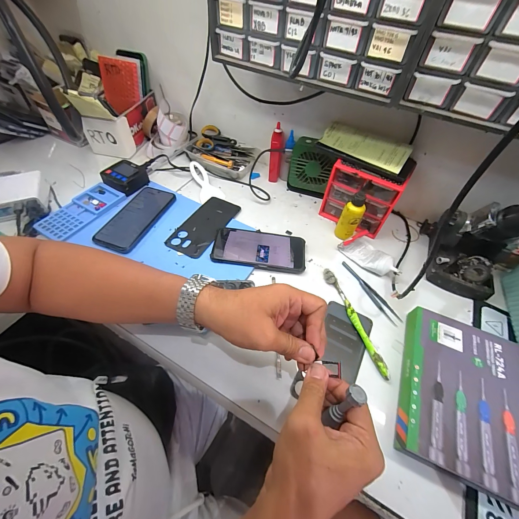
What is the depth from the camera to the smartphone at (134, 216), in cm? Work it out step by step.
Edge pixels: (106, 248), (164, 191)
Actual size parallel to the image plane ≈ 15.6 cm
Size in the image = √((164 - 106)² + (248 - 191)²) = 81 px
Focal length ≈ 260 px
Distance from the camera = focal length × actual size / size in the image = 260 × 15.6 / 81 = 50.1 cm
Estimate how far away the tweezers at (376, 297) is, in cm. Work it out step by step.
Edge pixels: (342, 263), (397, 325)
Actual size parallel to the image plane ≈ 14.2 cm
Size in the image = √((397 - 342)² + (325 - 263)²) = 83 px
Distance from the camera = focal length × actual size / size in the image = 260 × 14.2 / 83 = 44.5 cm
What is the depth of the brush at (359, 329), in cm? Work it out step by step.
Edge pixels: (324, 269), (389, 379)
Actual size parallel to the image plane ≈ 20.0 cm
Size in the image = √((389 - 324)² + (379 - 269)²) = 128 px
Distance from the camera = focal length × actual size / size in the image = 260 × 20.0 / 128 = 40.6 cm
